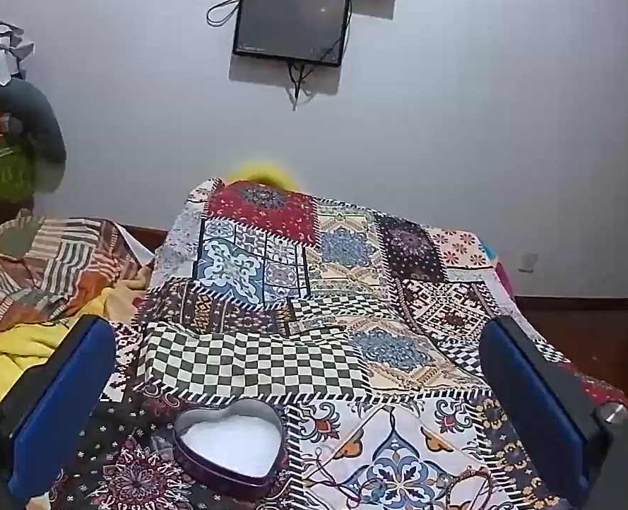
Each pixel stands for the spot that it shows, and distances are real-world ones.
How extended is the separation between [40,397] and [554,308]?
234.8cm

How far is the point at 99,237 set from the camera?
1.06 m

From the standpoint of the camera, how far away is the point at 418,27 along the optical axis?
1.46 meters

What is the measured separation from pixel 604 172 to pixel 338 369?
6.279 feet

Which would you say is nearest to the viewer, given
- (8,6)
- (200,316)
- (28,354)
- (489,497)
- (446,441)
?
(489,497)

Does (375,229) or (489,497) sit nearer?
(489,497)

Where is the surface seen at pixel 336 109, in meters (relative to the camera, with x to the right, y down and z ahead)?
(0.088, -0.548, 1.576)

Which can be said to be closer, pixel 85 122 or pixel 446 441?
pixel 446 441

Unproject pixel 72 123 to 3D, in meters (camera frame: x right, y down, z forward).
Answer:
(-0.997, -0.514, 1.531)

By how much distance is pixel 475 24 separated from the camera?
57.18 inches

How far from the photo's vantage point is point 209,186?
1.00 metres

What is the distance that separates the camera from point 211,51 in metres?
1.46

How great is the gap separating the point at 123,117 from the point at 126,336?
132.1 cm

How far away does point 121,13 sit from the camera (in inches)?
53.91

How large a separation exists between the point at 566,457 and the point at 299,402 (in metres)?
0.38

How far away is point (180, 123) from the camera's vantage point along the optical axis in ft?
5.14

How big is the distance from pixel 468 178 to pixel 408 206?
0.28 metres

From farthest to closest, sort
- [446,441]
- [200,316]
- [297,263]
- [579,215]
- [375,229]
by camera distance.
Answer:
[579,215] > [375,229] > [297,263] > [200,316] > [446,441]

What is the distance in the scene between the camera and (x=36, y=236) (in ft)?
3.33

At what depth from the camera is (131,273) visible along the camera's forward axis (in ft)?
3.41

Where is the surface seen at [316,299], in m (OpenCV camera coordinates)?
(0.005, 0.080, 0.782)

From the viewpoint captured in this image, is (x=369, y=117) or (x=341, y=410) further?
(x=369, y=117)

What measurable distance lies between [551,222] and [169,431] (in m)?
1.93
